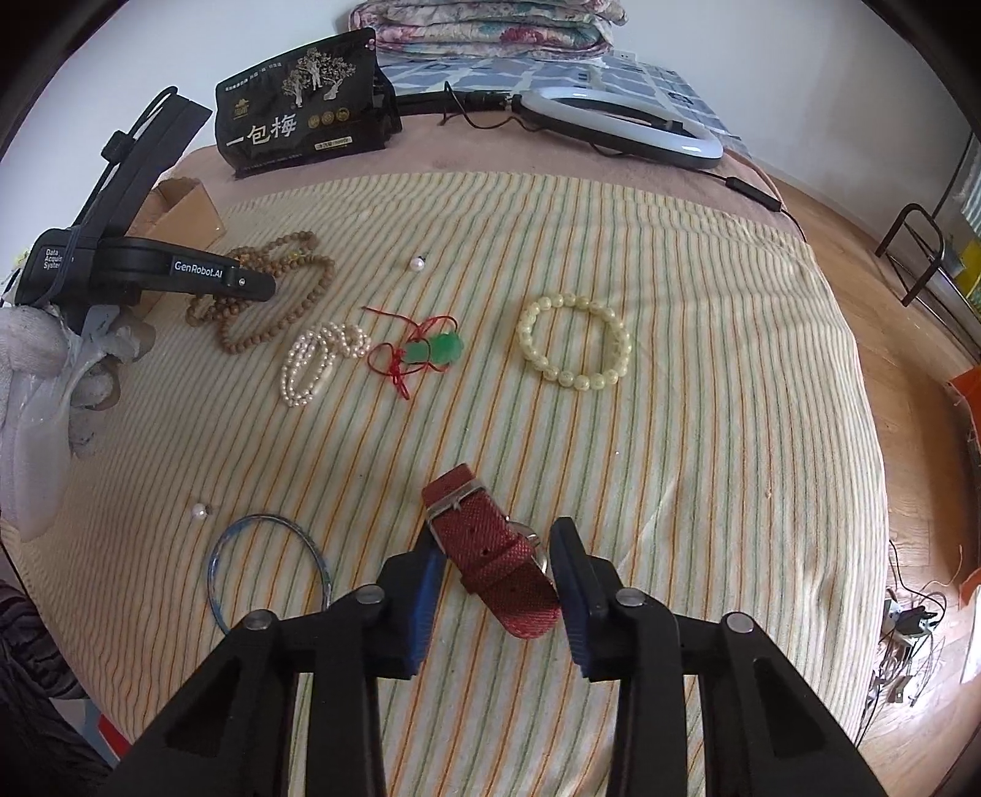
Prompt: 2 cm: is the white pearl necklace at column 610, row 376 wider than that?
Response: yes

